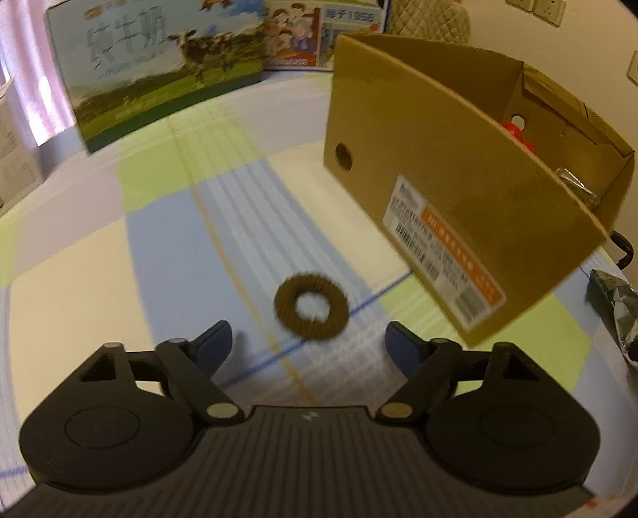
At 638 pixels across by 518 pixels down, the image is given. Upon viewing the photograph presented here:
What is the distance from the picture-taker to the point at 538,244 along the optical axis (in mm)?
108

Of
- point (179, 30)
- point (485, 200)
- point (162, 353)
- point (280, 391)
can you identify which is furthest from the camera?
point (179, 30)

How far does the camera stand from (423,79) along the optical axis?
13.1cm

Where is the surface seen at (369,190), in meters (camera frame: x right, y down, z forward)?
(0.045, -0.050, 0.225)

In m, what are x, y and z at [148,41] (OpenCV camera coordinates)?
(-0.186, -0.244, 0.235)

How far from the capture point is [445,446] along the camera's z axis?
1.82 inches

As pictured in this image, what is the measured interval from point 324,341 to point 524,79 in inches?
17.59

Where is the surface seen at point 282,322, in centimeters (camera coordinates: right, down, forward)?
(-1.7, 4.0, 17.5)

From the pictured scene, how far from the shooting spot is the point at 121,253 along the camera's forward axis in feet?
0.672

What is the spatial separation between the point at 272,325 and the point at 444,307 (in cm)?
11.7

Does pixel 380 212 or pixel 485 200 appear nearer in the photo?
pixel 485 200

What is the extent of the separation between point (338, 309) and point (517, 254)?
0.108m

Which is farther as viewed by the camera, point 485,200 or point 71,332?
point 71,332

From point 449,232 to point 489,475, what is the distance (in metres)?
0.147

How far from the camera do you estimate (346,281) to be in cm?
20.6

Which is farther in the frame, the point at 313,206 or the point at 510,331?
the point at 313,206

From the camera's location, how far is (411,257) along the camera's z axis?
0.207 metres

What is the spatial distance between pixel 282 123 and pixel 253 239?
173mm

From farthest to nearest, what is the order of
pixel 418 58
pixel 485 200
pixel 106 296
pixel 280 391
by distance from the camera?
pixel 418 58, pixel 106 296, pixel 280 391, pixel 485 200

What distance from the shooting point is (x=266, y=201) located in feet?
0.807

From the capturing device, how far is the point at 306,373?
0.167 metres

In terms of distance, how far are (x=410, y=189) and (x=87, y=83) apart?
347mm

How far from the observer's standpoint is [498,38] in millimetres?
538
